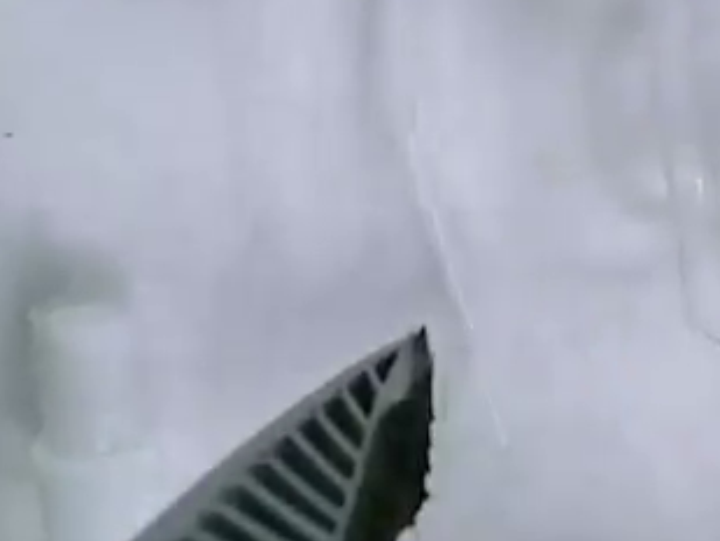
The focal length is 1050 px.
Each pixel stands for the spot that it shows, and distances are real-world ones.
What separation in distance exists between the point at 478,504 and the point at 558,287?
0.159 feet

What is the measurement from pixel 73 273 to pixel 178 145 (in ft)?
0.10

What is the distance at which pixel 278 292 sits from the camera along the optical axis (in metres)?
0.19

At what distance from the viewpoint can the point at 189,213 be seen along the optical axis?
0.617 ft

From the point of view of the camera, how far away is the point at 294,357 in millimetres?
198

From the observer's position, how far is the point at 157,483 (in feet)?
0.68

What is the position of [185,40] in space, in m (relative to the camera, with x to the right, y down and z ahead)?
(-0.028, -0.038, 0.176)

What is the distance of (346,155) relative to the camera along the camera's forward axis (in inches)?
7.11

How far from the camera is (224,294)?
19.4 cm

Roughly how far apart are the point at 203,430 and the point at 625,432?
79 mm

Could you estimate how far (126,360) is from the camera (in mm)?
199

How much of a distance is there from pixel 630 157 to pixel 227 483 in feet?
0.33

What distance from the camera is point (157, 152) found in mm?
184

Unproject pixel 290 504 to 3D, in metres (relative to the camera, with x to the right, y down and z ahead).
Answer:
(-0.006, 0.022, 0.102)

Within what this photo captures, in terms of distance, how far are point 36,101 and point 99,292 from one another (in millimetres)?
35

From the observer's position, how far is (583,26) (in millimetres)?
167

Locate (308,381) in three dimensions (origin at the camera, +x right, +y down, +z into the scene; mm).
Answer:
(-9, 20, 199)
